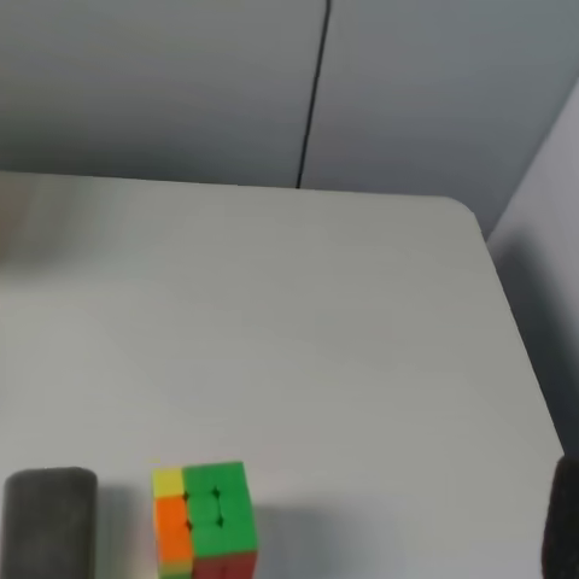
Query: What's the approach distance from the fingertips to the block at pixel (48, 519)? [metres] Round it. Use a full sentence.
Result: The remaining forward travel before the fingers are even with the block at pixel (48, 519) is 0.23 m.
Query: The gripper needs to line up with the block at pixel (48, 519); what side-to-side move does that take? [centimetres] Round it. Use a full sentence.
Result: Laterally, the block at pixel (48, 519) lies away from the gripper tips by 10 cm to the left.
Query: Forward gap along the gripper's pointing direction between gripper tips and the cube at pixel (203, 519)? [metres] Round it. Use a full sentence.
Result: In the pointing direction, the distance still to close between the jaws and the cube at pixel (203, 519) is 0.20 m.
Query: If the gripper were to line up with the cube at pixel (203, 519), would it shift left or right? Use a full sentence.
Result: To center on the cube at pixel (203, 519), the arm must translate left.
